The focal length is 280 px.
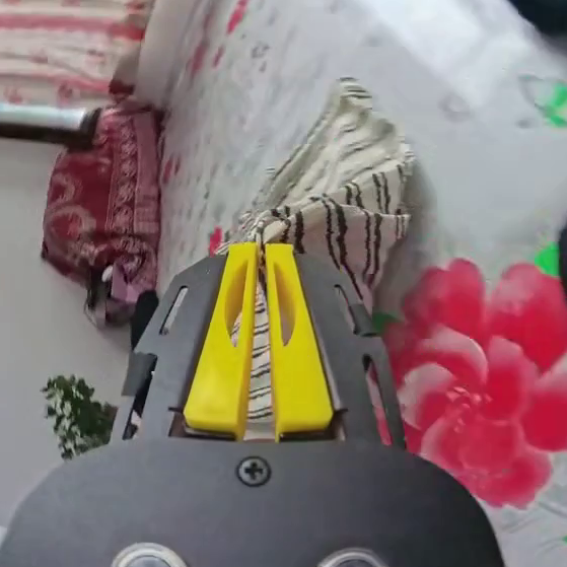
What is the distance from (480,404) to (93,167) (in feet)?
6.013

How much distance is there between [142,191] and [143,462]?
1632 mm

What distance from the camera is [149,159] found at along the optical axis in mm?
1432

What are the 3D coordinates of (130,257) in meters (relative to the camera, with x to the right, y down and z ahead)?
(-0.809, -0.128, 1.372)

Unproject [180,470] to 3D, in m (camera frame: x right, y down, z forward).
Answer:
(-0.018, 0.036, 0.047)

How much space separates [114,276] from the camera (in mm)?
1329

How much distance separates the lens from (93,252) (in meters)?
1.284

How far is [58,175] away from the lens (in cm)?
125.2

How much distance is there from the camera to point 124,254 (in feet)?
4.442

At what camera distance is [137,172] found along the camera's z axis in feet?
4.583

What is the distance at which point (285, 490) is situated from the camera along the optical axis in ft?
0.151

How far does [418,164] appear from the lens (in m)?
0.284

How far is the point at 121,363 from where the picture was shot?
5.363 ft

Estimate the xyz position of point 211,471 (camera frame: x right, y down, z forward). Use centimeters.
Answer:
(-1.2, 3.6, 4.7)
